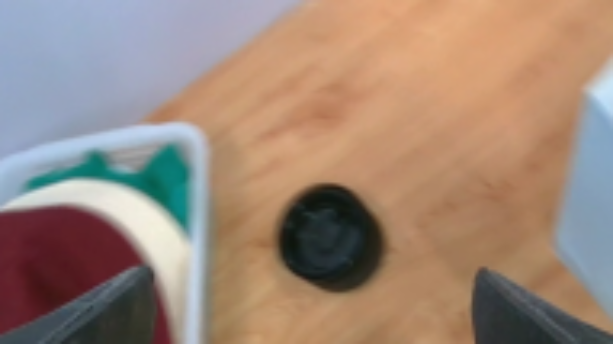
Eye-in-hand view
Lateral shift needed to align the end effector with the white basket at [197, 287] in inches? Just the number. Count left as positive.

4.1

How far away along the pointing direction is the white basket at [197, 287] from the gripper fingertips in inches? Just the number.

7.8

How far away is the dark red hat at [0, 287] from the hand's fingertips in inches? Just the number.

14.1

